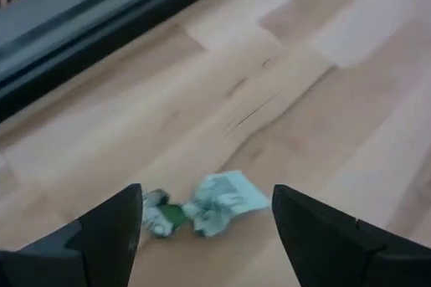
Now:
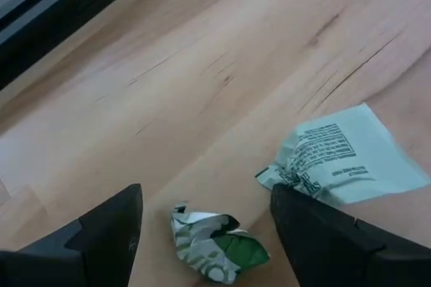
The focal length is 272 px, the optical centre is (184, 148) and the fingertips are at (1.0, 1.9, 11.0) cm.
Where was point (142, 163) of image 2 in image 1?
[116, 165]
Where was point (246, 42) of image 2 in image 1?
[188, 92]
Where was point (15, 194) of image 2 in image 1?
[24, 183]
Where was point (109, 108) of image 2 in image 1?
[96, 129]
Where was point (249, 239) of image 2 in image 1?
[177, 207]
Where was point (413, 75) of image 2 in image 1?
[283, 118]
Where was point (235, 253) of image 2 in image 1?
[169, 216]
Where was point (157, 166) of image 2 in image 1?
[126, 167]
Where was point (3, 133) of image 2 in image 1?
[18, 141]
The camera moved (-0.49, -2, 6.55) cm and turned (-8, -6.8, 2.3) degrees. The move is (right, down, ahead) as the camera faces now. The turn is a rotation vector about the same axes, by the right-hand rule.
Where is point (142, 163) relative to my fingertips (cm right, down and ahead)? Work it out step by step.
In image 1: (116, 165)
Lens distortion: small
Corrected for the turn = (116, 165) rotated by (8, 6.8, -2.3) degrees = (149, 129)
Shift in y = 129 - 163 = -34 px
Pixels from centre = 129 - 148 = -19 px
Depth = (focal length · move down - pixels from centre · move ahead) / shift = (272 · (-2) - (-19) · 6.55) / (-34) = (-544 - (-124.45)) / (-34) = -419.55 / (-34) = 12.3 cm
Right of the camera = (x - centre x) · depth / focal length = (142 - 184) · 12.3 / 272 = -1.9 cm
Down from the camera = (y - centre y) · depth / focal length = (163 - 148) · 12.3 / 272 = 0.7 cm
Offset = (right, down, depth) - fingertips = (-1.9, 0.7, 12.3) - (1.0, 1.9, 11.0) = (-2.9, -1.2, 1.3) cm
Between the fingers? no
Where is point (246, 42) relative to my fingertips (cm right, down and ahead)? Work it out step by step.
In image 1: (188, 92)
Lens distortion: small
Corrected for the turn = (188, 92) rotated by (8, 6.8, -2.3) degrees = (218, 49)
Shift in x = 218 - 246 = -28 px
Pixels from centre = 218 - 184 = 34 px
Depth = (focal length · move right - pixels from centre · move ahead) / shift = (272 · (-0.49) - 34 · 6.55) / (-28) = (-133.28 - 222.7) / (-28) = -355.98 / (-28) = 12.7 cm
Right of the camera = (x - centre x) · depth / focal length = (246 - 184) · 12.7 / 272 = 2.9 cm
Down from the camera = (y - centre y) · depth / focal length = (42 - 148) · 12.7 / 272 = -4.9 cm
Offset = (right, down, depth) - fingertips = (2.9, -4.9, 12.7) - (1.0, 1.9, 11.0) = (1.9, -6.8, 1.7) cm
Between the fingers? no
